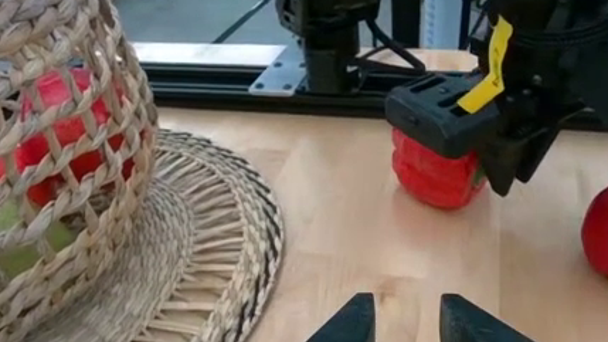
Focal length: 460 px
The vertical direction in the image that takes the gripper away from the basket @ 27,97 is down.
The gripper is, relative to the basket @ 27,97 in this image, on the right.
